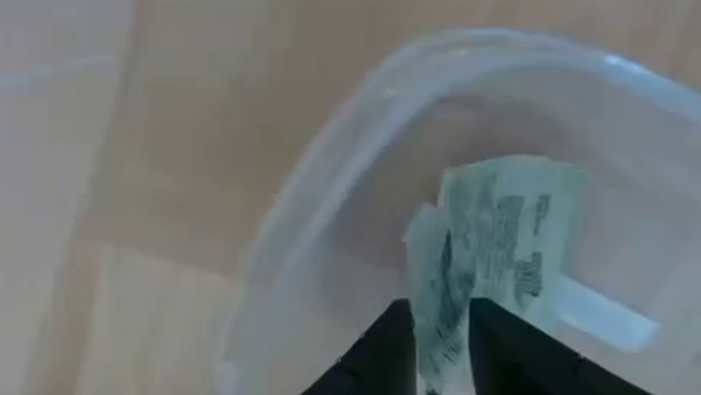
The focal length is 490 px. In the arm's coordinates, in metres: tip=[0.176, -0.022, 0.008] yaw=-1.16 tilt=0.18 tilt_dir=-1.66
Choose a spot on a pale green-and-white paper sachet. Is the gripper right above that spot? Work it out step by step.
Pale green-and-white paper sachet: pixel (500, 239)
Where the gripper would land: (437, 313)
Error right in the picture ≈ 0.015 m
Error up in the picture ≈ 0.015 m
Picture right, in the arm's axes = (cos(yaw), sin(yaw)) = (cos(-1.16), sin(-1.16)) = (0.399, -0.917)
Picture up, in the arm's axes = (-sin(yaw), cos(yaw)) = (0.917, 0.399)
Move = error right × picture right + error up × picture up = 0.015 × (0.399, -0.917) + 0.015 × (0.917, 0.399) = (0.020, -0.008) m
Target = tip + move = (0.176, -0.022) + (0.020, -0.008) = (0.196, -0.030) m
Distance to move = √(0.020² + (-0.008)²) = 0.022 m
Lined up (within 0.02 m)? 0.022 ≥ 0.02, so no
